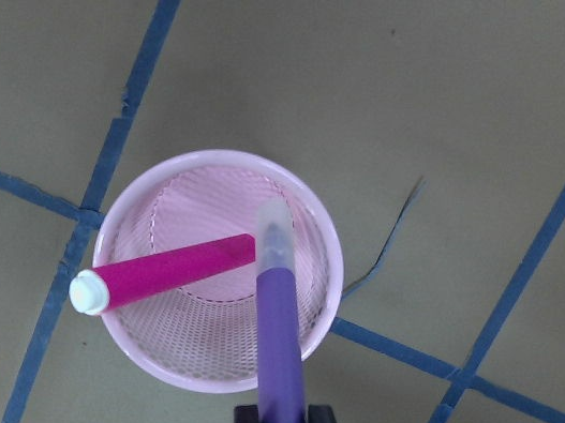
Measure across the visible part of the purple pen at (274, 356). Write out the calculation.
Real span ≈ 1.4 cm
Endpoints: (257, 358), (300, 355)
Apparent span = √((300 - 257)² + (358 - 355)²) = 43 px
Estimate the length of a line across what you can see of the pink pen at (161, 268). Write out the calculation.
Real span ≈ 1.4 cm
Endpoints: (158, 254), (167, 290)
Apparent span = √((167 - 158)² + (290 - 254)²) = 37 px
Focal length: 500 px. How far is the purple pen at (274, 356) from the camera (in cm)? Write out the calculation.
Distance = focal length · real span / apparent span = 500 · 1.4 / 43 = 16.3 cm
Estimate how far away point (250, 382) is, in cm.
18.9
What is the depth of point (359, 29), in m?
0.252
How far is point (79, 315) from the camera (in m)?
0.279
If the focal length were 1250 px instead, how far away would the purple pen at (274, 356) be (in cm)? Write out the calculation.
Distance = focal length · real span / apparent span = 1250 · 1.4 / 43 = 40.7 cm
